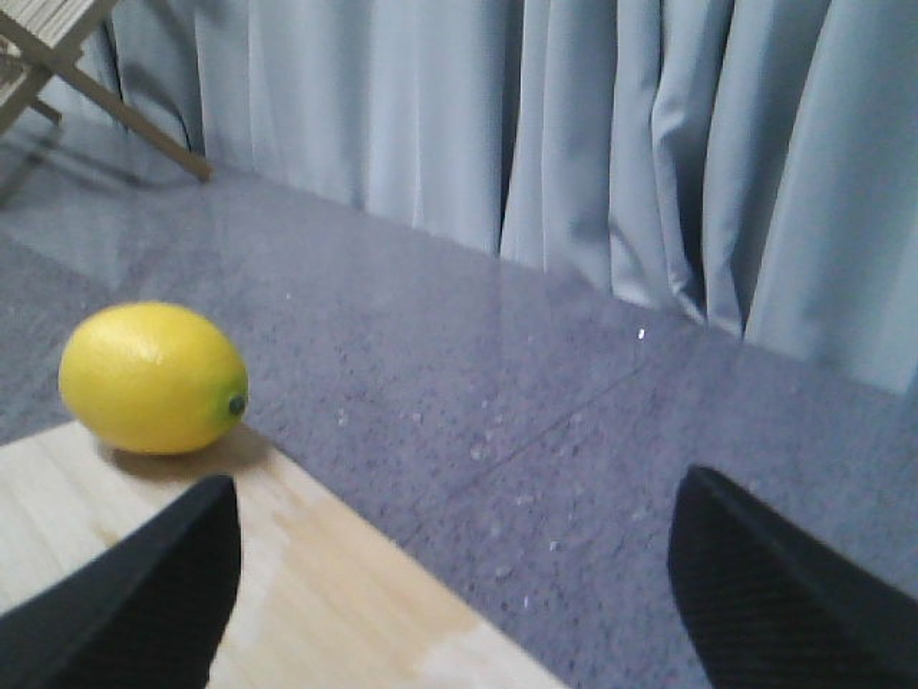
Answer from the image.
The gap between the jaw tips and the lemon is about 8.2 in.
